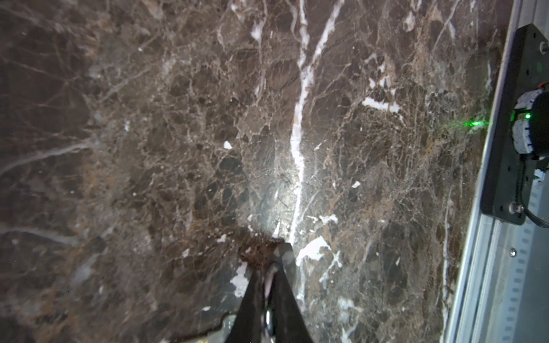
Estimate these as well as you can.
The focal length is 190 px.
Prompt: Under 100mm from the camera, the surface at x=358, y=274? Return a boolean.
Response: False

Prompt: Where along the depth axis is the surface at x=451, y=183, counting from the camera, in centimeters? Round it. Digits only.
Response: 19

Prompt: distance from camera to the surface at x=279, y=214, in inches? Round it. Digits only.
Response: 5

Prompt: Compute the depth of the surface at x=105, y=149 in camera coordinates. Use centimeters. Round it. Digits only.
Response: 9

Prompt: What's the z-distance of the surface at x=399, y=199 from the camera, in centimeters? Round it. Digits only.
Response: 16

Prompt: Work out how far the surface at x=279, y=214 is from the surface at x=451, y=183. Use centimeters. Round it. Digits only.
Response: 18

